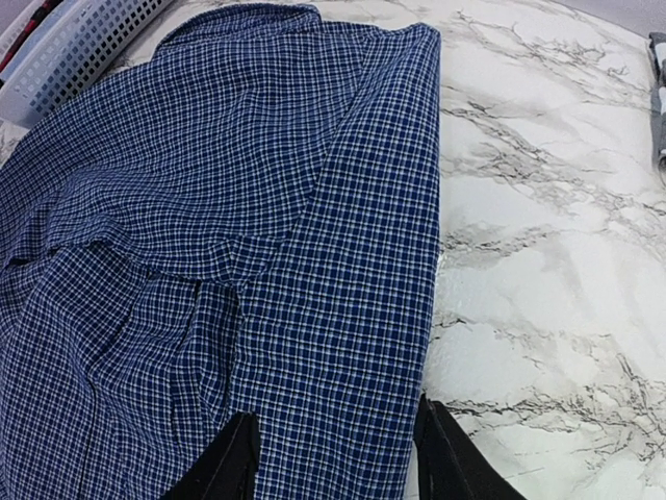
Q1. Is the surface at x=158, y=144 nearer than 140 mm to the camera or not?
a) No
b) Yes
A1. a) No

Q2. Camera-wise, the surface at x=541, y=473 or the surface at x=223, y=219, which is closer?
a) the surface at x=223, y=219
b) the surface at x=541, y=473
A2. b) the surface at x=541, y=473

Q3. which one closer to camera, the surface at x=177, y=446 or the surface at x=505, y=248?
a) the surface at x=177, y=446
b) the surface at x=505, y=248
A3. a) the surface at x=177, y=446

Q4. Work out how far the marble table at x=541, y=208 is from the camera's viewpoint.
a) 197 mm
b) 98 mm
A4. a) 197 mm

Q5. How far off is the surface at x=629, y=356 from the marble table at x=541, y=208?
a) 161 mm
b) 110 mm
c) 235 mm
d) 76 mm
A5. b) 110 mm

